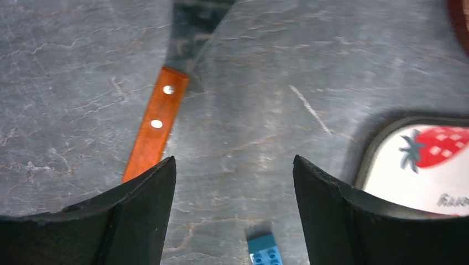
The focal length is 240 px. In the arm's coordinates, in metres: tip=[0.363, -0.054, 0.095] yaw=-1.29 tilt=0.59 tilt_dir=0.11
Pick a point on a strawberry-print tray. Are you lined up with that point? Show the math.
Strawberry-print tray: at (414, 170)
Going straight down, the gripper lands at: (226, 129)
Error right in the image: about 0.208 m
Error up in the image: about -0.056 m
Image right, in the arm's axes = (cos(yaw), sin(yaw)) = (cos(-1.29), sin(-1.29)) = (0.277, -0.961)
Image up, in the arm's axes = (-sin(yaw), cos(yaw)) = (0.961, 0.277)
Move = error right * image right + error up * image up = 0.208 * (0.277, -0.961) + (-0.056) * (0.961, 0.277) = (0.004, -0.215) m
New position = tip + move = (0.363, -0.054) + (0.004, -0.215) = (0.367, -0.269) m
Length of the move = sqrt(0.004^2 + (-0.215)^2) = 0.215 m
Lined up (within 0.02 m)? 0.215 >= 0.02, so no
